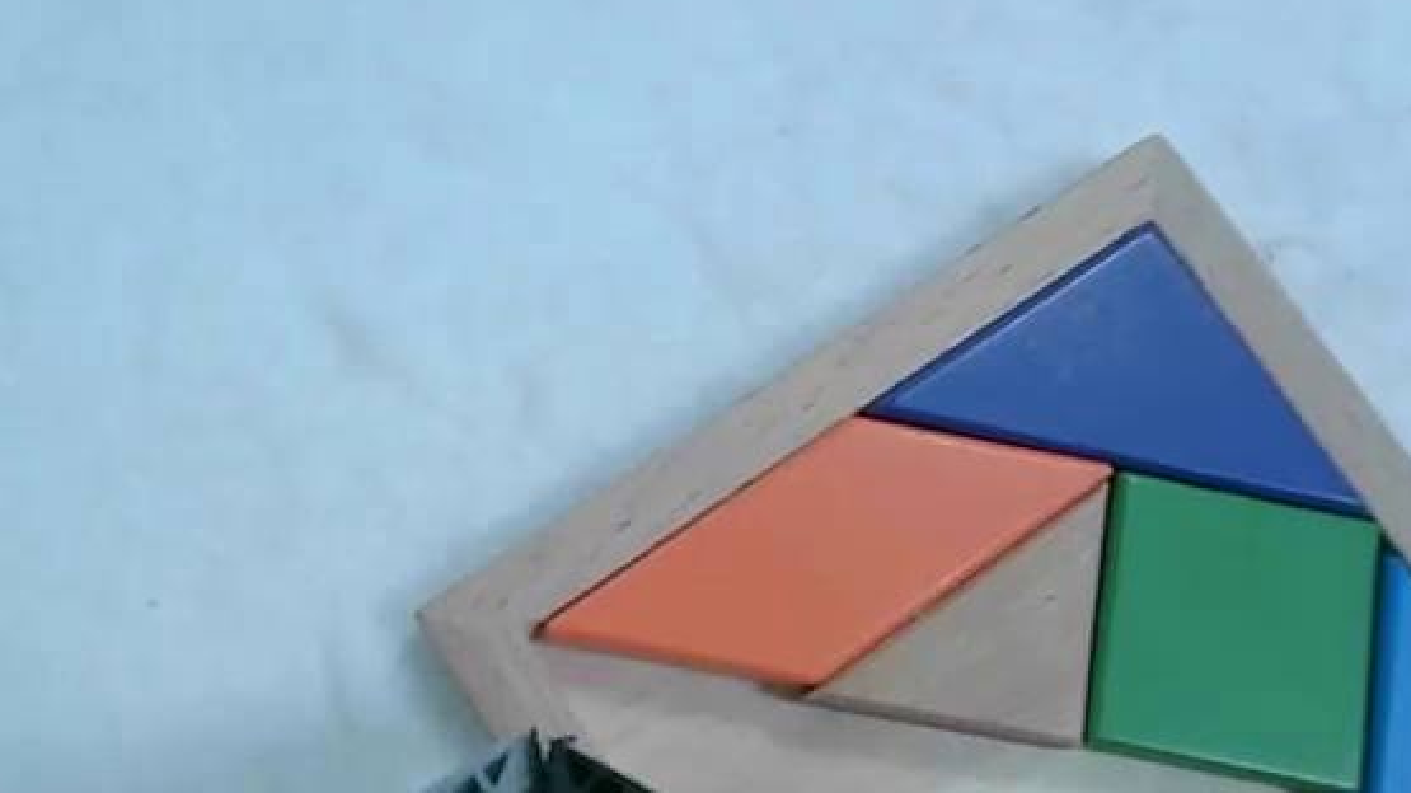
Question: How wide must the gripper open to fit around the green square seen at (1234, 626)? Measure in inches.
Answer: 1.3 in

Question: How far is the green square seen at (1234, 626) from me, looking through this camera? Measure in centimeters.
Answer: 14.3 cm

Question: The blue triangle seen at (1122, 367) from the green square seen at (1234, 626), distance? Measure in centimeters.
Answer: 3.5 cm

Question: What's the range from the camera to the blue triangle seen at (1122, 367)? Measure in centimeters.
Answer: 14.9 cm

